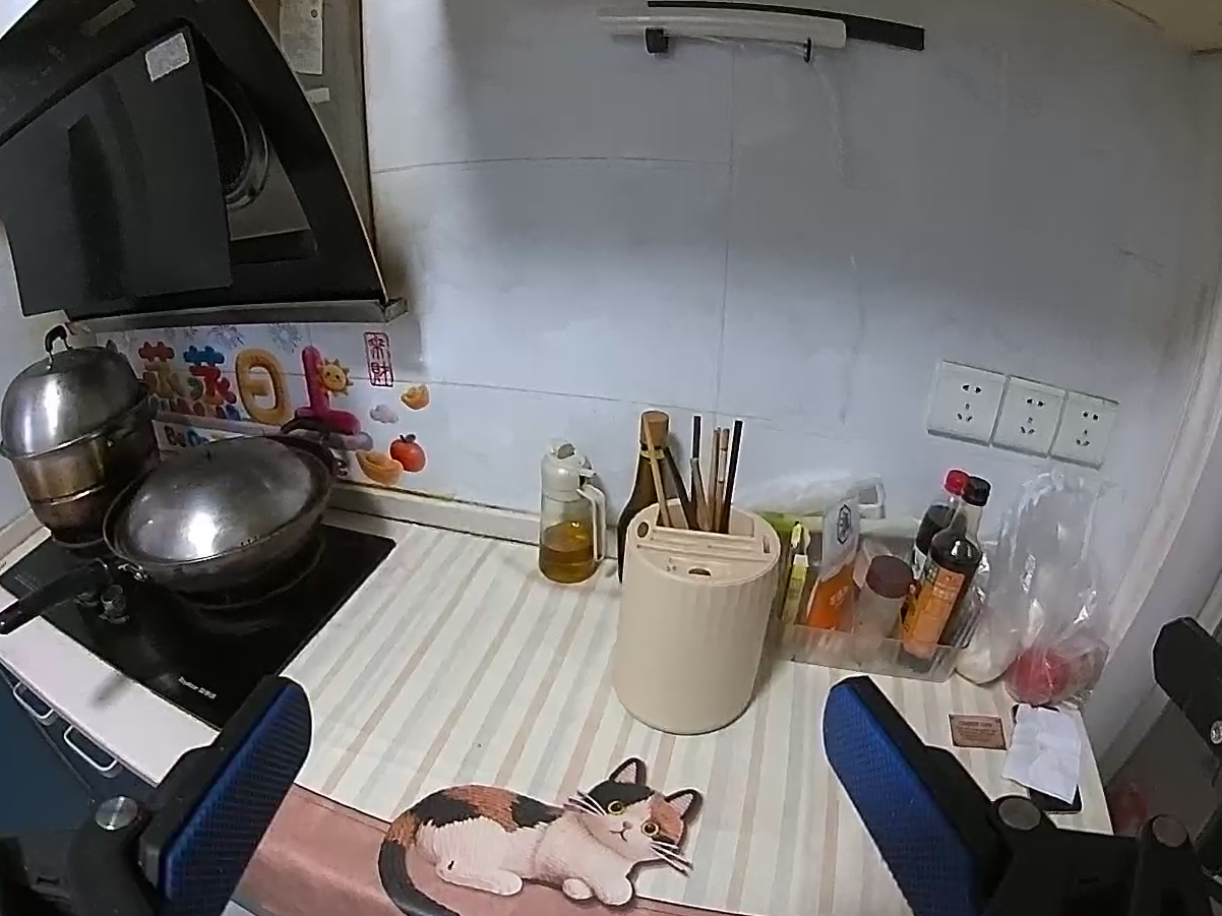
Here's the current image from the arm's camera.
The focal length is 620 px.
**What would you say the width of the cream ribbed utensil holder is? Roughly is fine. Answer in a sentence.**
It's about 14 cm across.

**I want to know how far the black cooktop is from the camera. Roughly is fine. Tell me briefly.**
Estimated at 68 cm.

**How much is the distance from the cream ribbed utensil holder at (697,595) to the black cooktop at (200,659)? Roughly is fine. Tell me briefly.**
Estimated: 62 cm.

